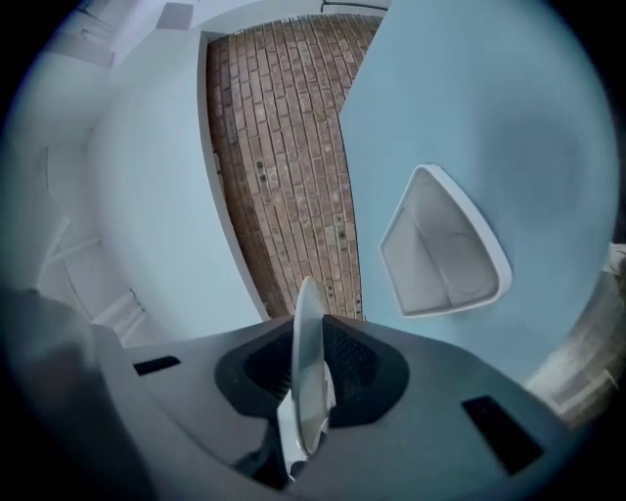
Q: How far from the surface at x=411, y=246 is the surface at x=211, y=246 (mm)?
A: ~882 millimeters
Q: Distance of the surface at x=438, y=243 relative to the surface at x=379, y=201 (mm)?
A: ~294 millimeters
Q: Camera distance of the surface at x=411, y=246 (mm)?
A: ~294 millimeters
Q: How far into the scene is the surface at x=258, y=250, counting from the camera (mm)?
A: ~882 millimeters
